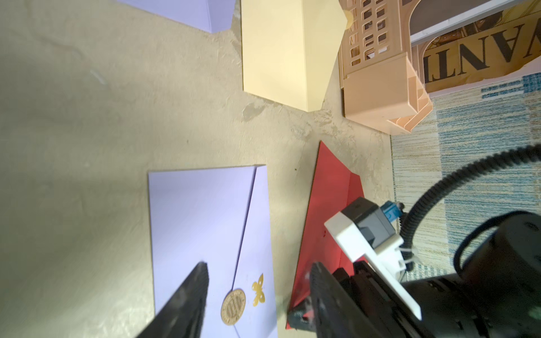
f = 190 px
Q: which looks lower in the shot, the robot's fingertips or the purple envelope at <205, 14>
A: The robot's fingertips.
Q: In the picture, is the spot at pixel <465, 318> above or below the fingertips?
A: Below.
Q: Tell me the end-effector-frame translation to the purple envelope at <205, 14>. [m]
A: left by 0.046; up by 0.121; forward by 0.131
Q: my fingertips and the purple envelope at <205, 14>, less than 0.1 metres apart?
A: No.
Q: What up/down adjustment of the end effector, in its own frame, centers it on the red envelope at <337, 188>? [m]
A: down by 0.079
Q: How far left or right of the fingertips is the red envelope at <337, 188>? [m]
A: right by 0.120
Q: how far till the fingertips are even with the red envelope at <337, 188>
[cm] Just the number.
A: 18.9
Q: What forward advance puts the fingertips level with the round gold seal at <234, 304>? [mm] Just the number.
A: 31
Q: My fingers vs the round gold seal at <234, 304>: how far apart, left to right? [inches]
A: left by 0.9
